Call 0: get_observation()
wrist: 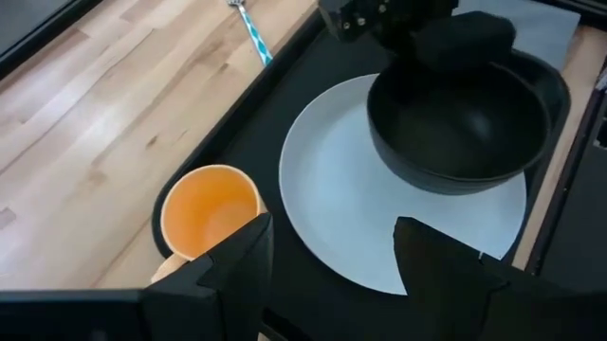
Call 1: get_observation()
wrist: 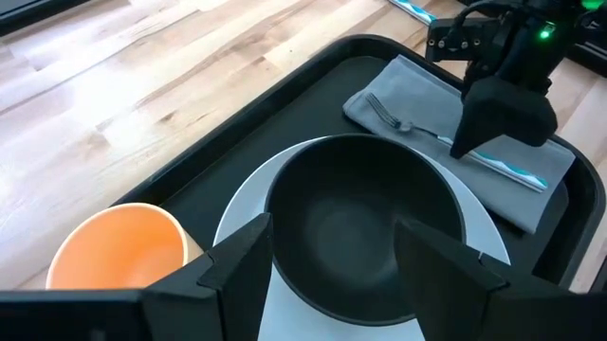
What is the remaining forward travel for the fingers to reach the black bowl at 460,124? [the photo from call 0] 22.0 cm
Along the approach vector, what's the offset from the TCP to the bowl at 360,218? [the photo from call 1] 17.7 cm
